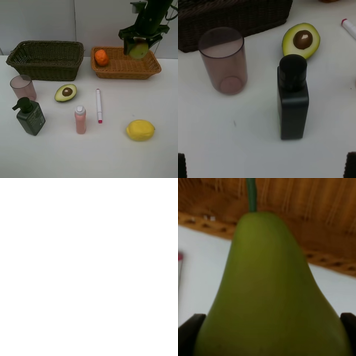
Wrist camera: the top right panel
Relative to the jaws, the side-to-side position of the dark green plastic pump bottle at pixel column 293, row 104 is 4cm right.
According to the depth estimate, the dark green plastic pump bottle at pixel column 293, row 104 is 30cm from the camera.
